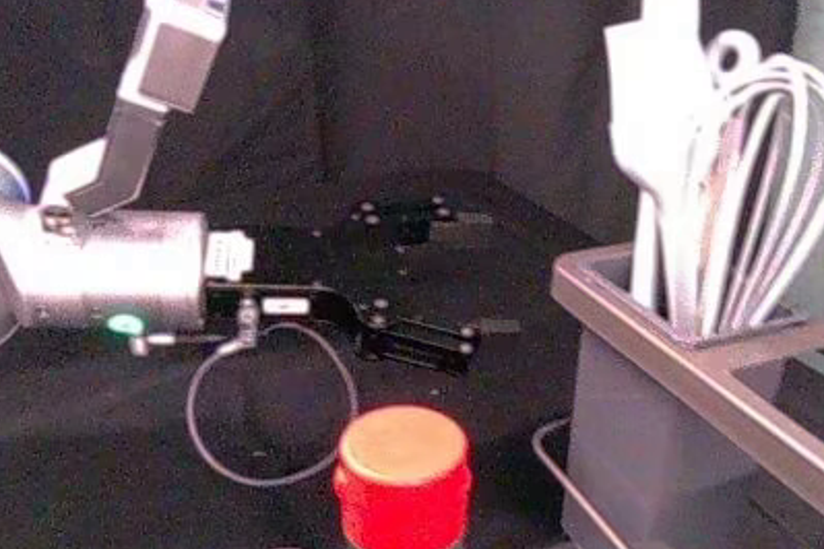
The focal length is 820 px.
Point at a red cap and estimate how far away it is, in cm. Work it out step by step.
Pixel: (401, 475)
Edges: (335, 483), (469, 483)
Size in pixels = 469 − 335 = 134 px
Physical size ≈ 3.0 cm
Distance from the camera = focal length × physical size ÷ size in pixels = 820 × 3.0 ÷ 134 = 18.4 cm
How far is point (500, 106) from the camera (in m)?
0.88
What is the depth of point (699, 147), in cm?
24.7
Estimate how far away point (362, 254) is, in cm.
40.9
